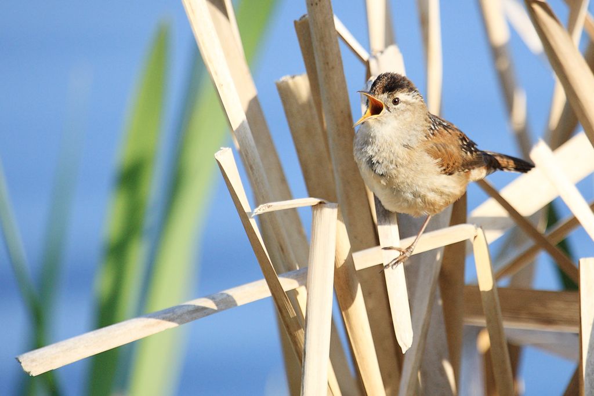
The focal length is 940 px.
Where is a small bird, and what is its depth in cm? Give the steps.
Pixel: (417, 154)
Endpoints: (361, 92), (459, 197)
Apparent size = √((459 − 361)² + (197 − 92)²) = 144 px
True size ≈ 7.0 cm
Distance = focal length × true size ÷ apparent size = 940 × 7.0 ÷ 144 = 45.7 cm
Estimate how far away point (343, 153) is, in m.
0.428
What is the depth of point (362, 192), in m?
0.437
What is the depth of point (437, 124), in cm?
47.8
